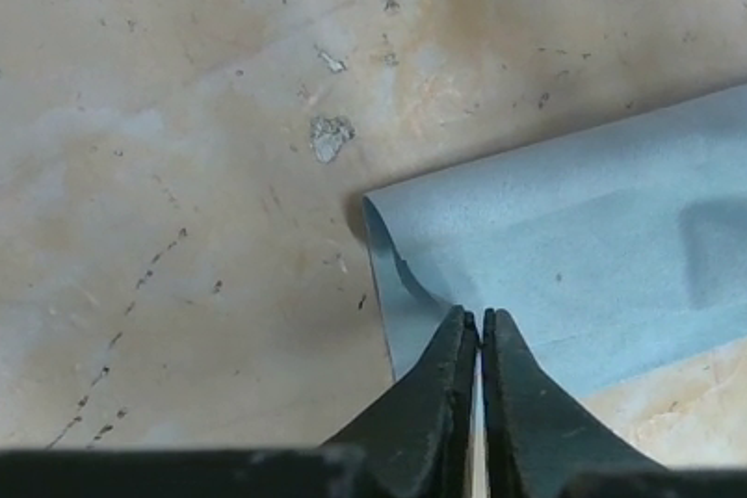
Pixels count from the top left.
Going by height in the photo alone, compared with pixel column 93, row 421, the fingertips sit higher.
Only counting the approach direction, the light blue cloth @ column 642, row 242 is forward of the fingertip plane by 2.6 centimetres.
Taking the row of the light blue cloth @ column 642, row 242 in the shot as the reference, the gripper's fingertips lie below it.
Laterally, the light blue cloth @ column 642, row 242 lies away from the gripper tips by 3.7 centimetres right.
